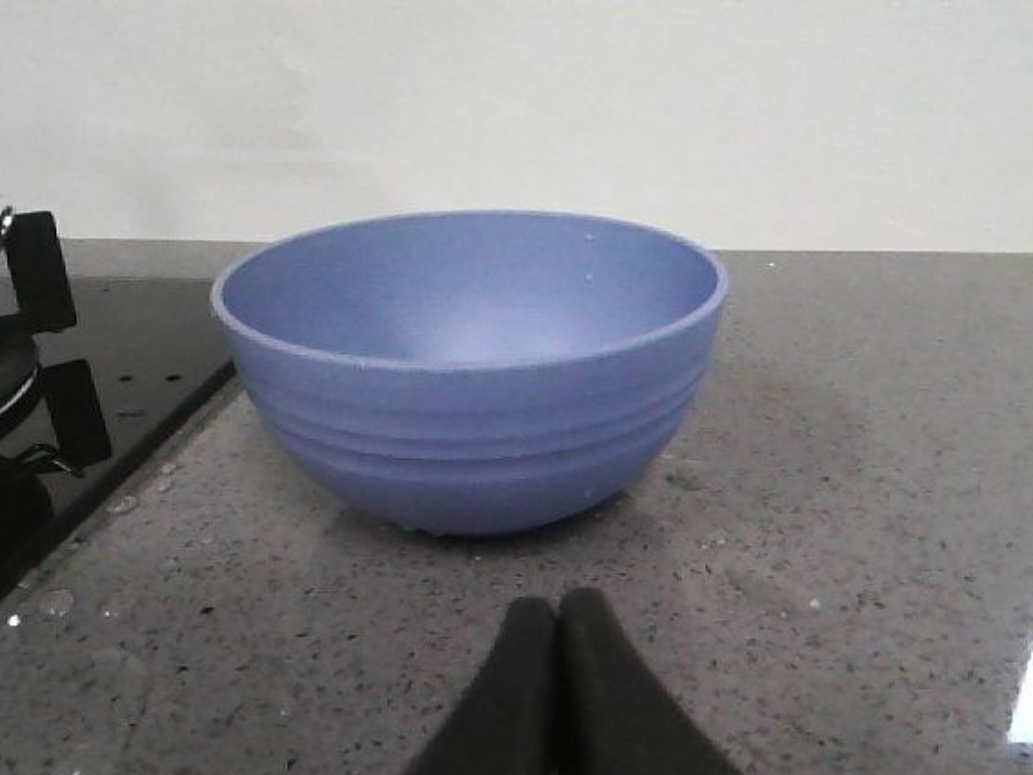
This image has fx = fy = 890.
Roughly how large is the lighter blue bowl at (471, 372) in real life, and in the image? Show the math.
True size ≈ 12.5 cm
Edge pixels: (245, 380), (706, 365)
Size in the image = sqrt((706 - 245)^2 + (380 - 365)^2) = 461 px
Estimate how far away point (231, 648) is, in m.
0.23
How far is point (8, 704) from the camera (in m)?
0.21
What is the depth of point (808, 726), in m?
0.20
